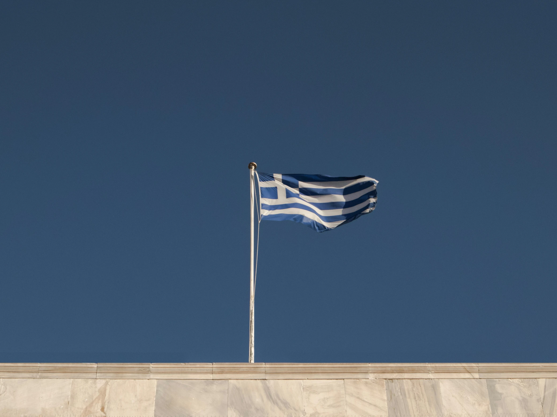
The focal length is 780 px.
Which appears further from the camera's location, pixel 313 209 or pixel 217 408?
pixel 313 209

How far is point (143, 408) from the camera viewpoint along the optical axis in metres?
16.0

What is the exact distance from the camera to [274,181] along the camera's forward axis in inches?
800

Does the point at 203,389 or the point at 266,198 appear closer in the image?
the point at 203,389

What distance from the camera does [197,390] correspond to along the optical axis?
16.3 m

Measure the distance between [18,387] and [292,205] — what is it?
798cm

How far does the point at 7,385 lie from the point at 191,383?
3.79 metres

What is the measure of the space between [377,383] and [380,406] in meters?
0.48

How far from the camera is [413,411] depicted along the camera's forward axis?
53.7 feet

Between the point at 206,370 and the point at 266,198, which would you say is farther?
the point at 266,198

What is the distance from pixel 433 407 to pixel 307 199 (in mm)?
6471

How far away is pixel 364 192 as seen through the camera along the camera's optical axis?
67.5 feet

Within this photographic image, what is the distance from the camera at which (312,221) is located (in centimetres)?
2026

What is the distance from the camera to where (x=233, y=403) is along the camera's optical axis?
16182 millimetres

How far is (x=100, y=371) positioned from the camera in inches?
641

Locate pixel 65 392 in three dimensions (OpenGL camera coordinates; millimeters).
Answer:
(-4382, -3800, -16065)

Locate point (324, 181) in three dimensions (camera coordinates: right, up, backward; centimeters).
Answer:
(121, 72, -2063)

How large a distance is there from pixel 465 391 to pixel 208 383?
17.8 ft

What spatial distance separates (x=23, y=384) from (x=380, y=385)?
7.43 meters

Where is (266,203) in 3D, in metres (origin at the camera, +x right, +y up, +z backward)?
(-0.31, 0.12, -20.01)

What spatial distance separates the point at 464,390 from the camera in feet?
54.5
